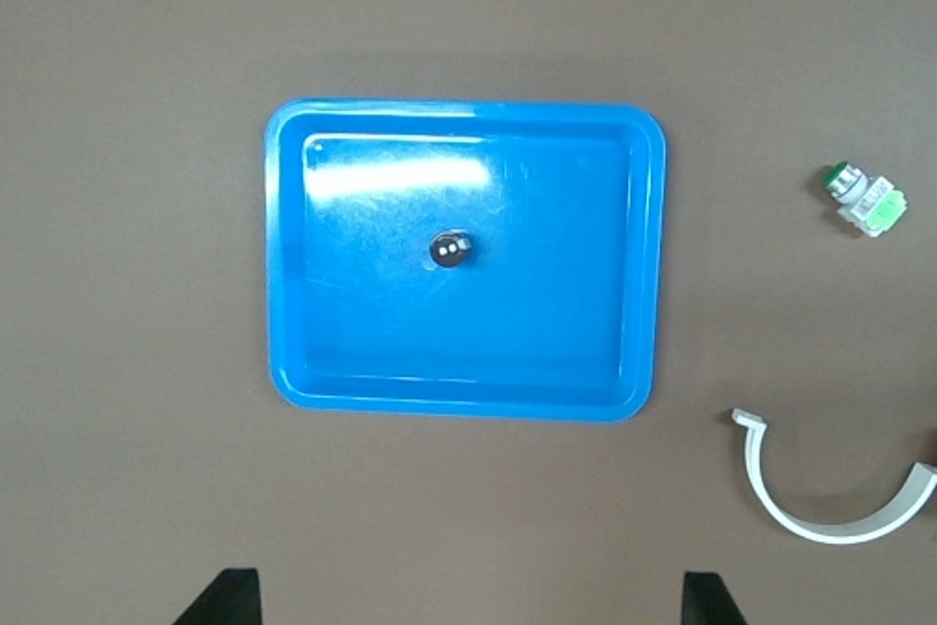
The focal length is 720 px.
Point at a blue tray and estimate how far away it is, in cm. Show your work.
Pixel: (462, 250)
Endpoints: (267, 254), (659, 264)
Size in pixels = sqrt((659 - 267)^2 + (264 - 254)^2) = 392 px
True size: about 33.3 cm
Distance from the camera = focal length * true size / size in pixels = 720 * 33.3 / 392 = 61.2 cm
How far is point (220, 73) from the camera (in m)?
0.616
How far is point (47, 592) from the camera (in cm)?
70.8
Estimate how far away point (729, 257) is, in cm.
62.0
